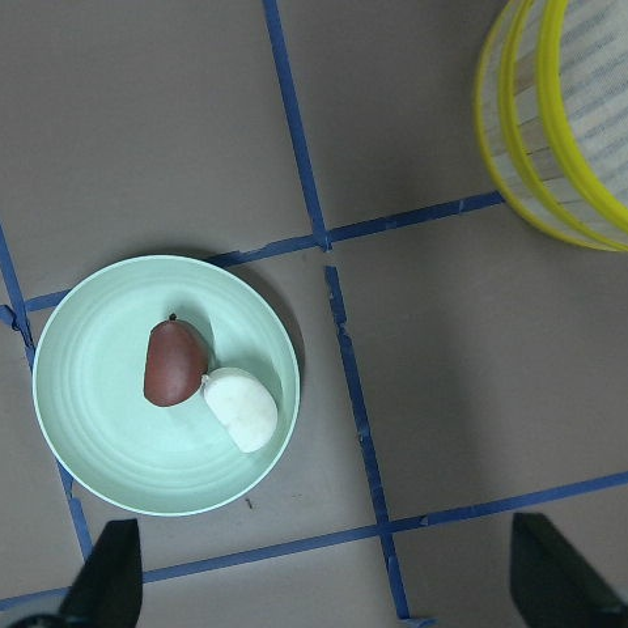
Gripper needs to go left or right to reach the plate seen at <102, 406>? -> left
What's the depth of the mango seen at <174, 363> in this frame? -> around 0.43 m
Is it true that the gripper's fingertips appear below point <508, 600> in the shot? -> no
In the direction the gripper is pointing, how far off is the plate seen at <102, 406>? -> around 0.32 m
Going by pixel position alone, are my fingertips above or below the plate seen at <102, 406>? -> below
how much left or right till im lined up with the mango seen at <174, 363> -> 0.08 m to the left
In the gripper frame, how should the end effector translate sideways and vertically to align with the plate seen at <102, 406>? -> 0.15 m to the left and 0.05 m down
